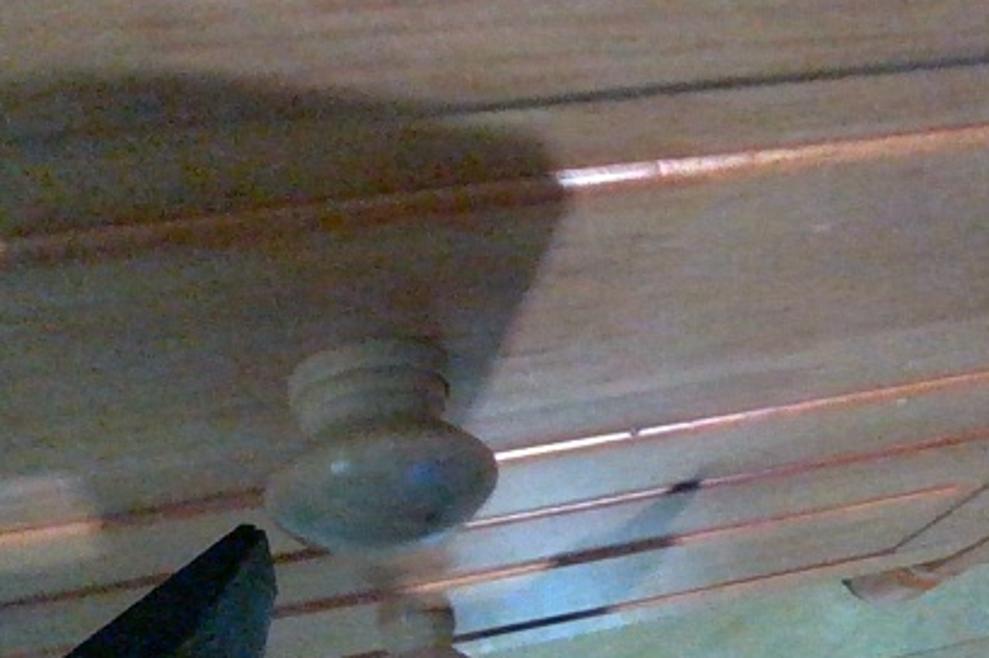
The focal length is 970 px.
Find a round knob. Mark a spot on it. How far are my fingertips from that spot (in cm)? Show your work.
Where the fingertips would meet: pixel (652, 570), depth ≈ 10.2 cm
Round knob: pixel (392, 475), depth ≈ 8.1 cm
Ahead = object depth − fingertip depth = 8.1 − 10.2 = -2.1 cm
Right of the fingertips ≈ -2.4 cm
Down from the fingertips ≈ -1.2 cm
Total distance = √(ahead² + right² + down²) = √((-2.1)² + (-2.4)² + (-1.2)²) = 3.4 cm
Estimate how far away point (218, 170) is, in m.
0.064
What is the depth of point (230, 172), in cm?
6.4
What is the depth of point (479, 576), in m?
0.181
